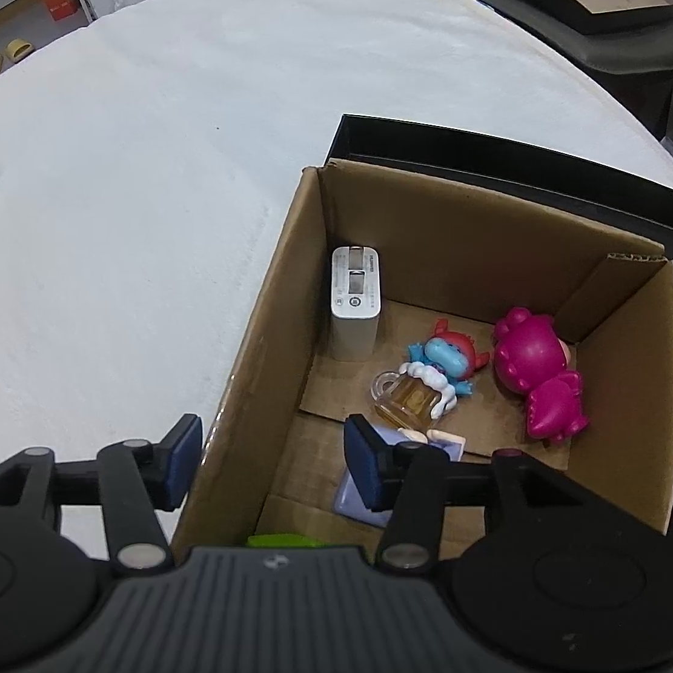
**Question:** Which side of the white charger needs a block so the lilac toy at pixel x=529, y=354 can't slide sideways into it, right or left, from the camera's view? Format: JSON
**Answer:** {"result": "right"}

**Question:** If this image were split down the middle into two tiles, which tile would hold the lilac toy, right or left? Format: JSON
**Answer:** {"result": "right"}

